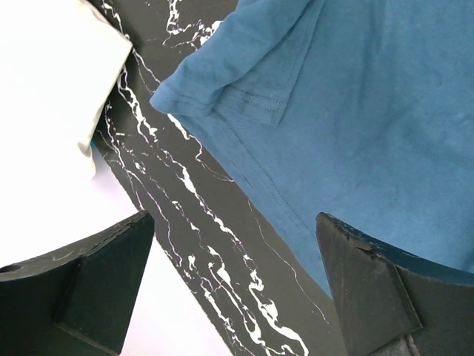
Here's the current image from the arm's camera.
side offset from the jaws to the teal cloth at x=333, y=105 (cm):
right by 6.7
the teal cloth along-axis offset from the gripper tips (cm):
8.7
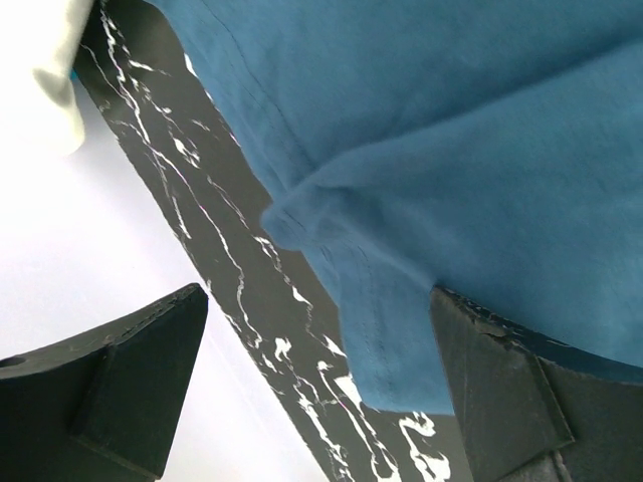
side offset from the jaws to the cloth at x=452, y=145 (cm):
right by 4.1
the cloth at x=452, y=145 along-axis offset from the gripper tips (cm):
1.6
